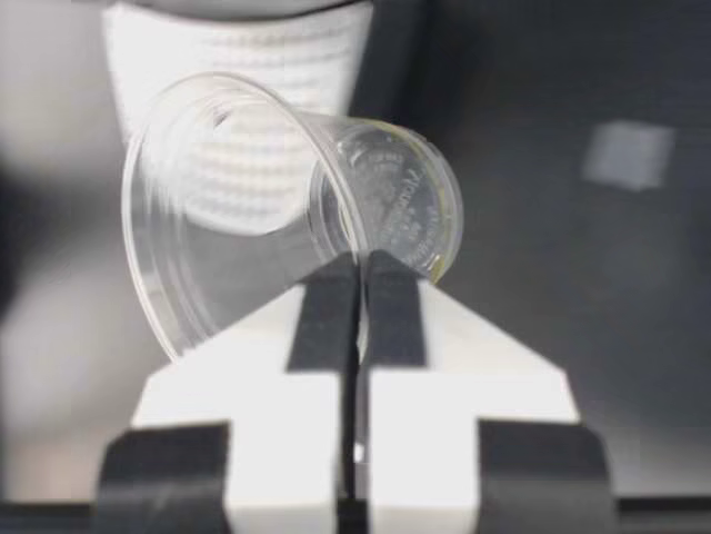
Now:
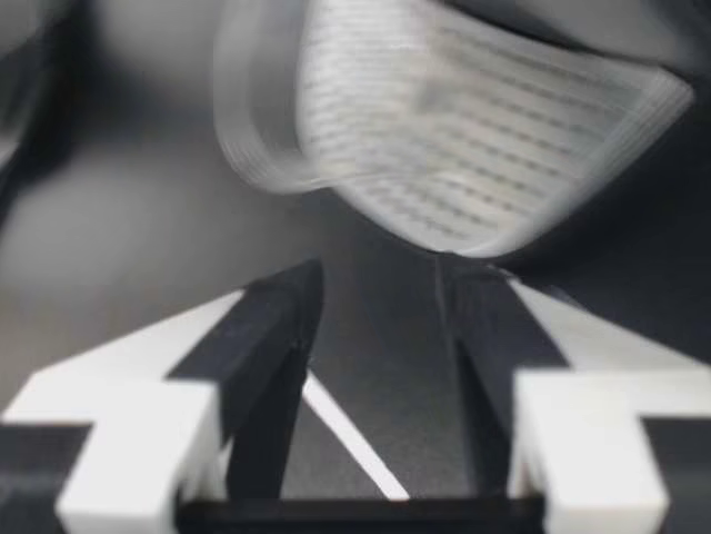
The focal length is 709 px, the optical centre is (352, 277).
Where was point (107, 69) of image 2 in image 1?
[14, 192]
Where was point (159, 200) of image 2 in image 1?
[92, 284]
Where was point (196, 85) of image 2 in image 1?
[78, 172]
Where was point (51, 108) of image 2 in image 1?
out of view
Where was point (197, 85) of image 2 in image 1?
[79, 172]
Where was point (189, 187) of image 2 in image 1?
[107, 262]
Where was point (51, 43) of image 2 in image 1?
out of view
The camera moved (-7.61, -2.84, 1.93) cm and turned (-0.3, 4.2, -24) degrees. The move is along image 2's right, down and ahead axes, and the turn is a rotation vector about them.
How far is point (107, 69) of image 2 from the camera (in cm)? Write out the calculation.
Same point in image 1: (14, 192)
Lens distortion: small
With the camera's turn undone = (14, 192) rotated by (0.3, -4.2, 24) degrees = (17, 39)
Parallax in x = 17 - 107 = -90 px
Pixels from centre = 17 - 352 = -335 px
Depth = (focal length * move right - pixels from centre * move ahead) / parallax = (709 * (-7.61) - (-335) * 1.93) / (-90) = (-5395.49 - (-646.55)) / (-90) = -4748.94 / (-90) = 52.8 cm
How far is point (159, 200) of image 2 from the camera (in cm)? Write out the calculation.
Same point in image 1: (92, 284)
Lens distortion: small
With the camera's turn undone = (92, 284) rotated by (0.3, -4.2, 24) degrees = (54, 160)
Parallax in x = 54 - 159 = -105 px
Pixels from centre = 54 - 352 = -298 px
Depth = (focal length * move right - pixels from centre * move ahead) / parallax = (709 * (-7.61) - (-298) * 1.93) / (-105) = (-5395.49 - (-575.14)) / (-105) = -4820.35 / (-105) = 45.9 cm
